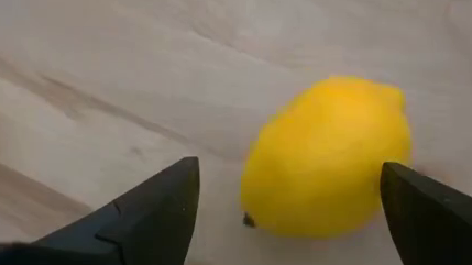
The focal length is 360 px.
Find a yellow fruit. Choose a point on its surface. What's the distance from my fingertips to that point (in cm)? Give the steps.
Where the fingertips would meet: pixel (295, 172), depth ≈ 10.9 cm
Yellow fruit: pixel (322, 147), depth ≈ 11.1 cm
Forward = object depth - fingertip depth = 11.1 - 10.9 = 0.2 cm
Right of the fingertips ≈ 0.9 cm
Down from the fingertips ≈ -0.7 cm
Total distance = √(forward² + right² + down²) = √(0.2² + 0.9² + (-0.7)²) = 1.2 cm
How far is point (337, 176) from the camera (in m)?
0.110
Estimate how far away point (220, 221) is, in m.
0.159
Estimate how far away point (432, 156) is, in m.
0.153
